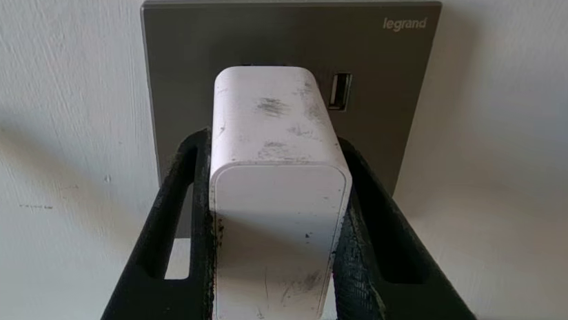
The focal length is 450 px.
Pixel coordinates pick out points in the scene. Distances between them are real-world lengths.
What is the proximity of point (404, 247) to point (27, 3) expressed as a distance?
12.2cm

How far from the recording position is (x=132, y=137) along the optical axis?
0.151 meters

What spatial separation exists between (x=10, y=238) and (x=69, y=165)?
4.4cm

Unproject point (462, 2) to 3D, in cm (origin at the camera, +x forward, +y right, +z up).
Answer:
(14.6, 5.4, 4.8)

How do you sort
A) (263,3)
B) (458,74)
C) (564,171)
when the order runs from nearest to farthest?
(263,3) < (458,74) < (564,171)

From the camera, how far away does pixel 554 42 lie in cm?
15.8

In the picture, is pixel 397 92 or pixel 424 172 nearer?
pixel 397 92

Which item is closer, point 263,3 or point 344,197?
point 344,197

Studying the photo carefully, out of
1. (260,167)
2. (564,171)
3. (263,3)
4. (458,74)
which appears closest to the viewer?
(260,167)

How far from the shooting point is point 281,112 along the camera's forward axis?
0.109 meters

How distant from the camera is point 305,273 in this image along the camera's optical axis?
0.360 feet

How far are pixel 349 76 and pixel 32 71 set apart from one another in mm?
100

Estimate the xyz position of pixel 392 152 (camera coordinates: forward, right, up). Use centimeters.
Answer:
(16.1, 3.6, 0.3)

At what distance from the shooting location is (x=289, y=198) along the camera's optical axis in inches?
3.79

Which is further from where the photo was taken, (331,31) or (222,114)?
(331,31)

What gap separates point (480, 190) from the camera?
0.184 meters

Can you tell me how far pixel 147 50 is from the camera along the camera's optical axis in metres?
0.130

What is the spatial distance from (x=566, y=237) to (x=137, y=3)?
0.640 feet

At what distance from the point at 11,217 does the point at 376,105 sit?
13.9cm

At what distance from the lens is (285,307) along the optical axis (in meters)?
0.116

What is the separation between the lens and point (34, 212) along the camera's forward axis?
16.1 cm

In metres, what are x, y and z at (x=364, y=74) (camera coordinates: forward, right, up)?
(0.144, 0.024, 0.026)

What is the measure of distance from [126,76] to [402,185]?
108 mm
